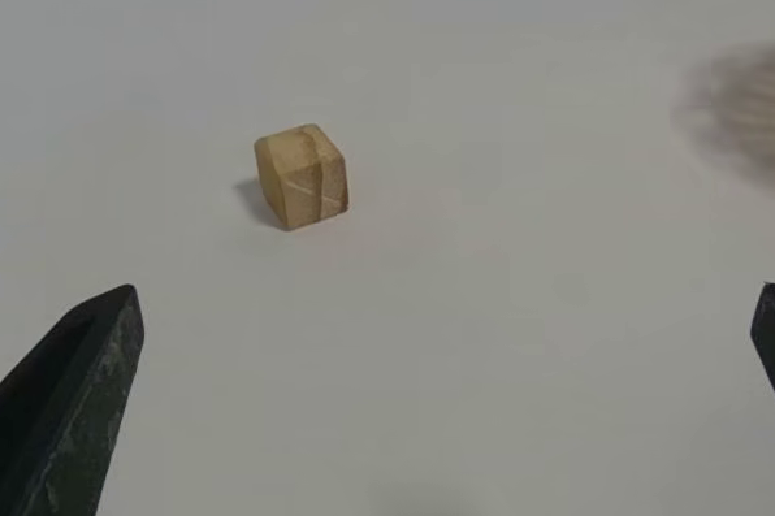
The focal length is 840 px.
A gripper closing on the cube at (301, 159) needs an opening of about 3.1 centimeters.
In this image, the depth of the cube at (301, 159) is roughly 29.4 centimeters.
